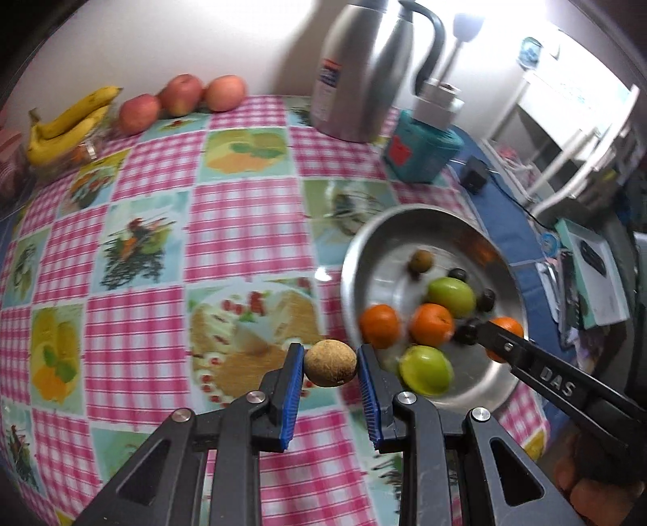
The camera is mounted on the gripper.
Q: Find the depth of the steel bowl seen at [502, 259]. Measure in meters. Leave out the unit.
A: 0.253
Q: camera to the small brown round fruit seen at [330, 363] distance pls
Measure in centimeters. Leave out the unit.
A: 10.1
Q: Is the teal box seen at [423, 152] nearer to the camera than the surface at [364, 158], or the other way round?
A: teal box seen at [423, 152]
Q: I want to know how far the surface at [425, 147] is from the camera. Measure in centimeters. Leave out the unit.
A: 25.4
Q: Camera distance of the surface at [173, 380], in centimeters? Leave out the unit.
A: 16.4
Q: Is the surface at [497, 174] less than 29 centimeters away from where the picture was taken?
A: No.
